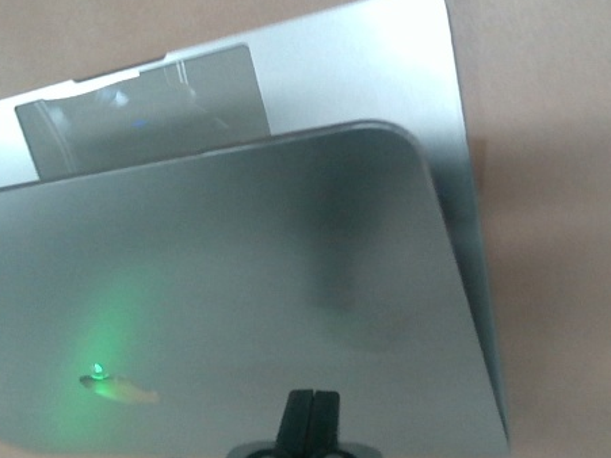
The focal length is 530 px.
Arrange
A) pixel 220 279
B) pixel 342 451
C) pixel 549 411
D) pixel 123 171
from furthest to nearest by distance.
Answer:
pixel 549 411, pixel 220 279, pixel 123 171, pixel 342 451

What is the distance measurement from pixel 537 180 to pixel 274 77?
0.12 meters

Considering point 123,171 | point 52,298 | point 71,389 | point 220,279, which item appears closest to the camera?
point 123,171

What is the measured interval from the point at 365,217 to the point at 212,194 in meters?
0.04

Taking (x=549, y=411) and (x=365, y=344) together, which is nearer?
(x=365, y=344)

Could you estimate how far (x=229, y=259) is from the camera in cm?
17.1

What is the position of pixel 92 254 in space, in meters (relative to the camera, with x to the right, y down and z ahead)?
(-0.070, 0.008, 0.180)

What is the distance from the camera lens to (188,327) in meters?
0.20

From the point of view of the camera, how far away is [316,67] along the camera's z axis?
220 millimetres

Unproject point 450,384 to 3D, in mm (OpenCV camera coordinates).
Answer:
(58, 62, 205)

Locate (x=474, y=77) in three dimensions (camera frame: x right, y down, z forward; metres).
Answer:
(0.069, -0.062, 0.209)

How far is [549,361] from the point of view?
0.23m

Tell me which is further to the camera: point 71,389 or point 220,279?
point 71,389

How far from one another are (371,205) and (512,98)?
0.330 ft

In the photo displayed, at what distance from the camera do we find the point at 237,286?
180 mm

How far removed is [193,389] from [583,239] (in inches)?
7.22

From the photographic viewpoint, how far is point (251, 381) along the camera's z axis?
0.23m

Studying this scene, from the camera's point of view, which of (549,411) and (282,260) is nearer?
(282,260)

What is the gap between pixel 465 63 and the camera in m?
0.21

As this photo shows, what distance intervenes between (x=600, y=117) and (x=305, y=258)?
132 millimetres

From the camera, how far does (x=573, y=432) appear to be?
0.771 ft

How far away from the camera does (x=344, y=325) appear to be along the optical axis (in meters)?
0.19

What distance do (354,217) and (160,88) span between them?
14.1cm
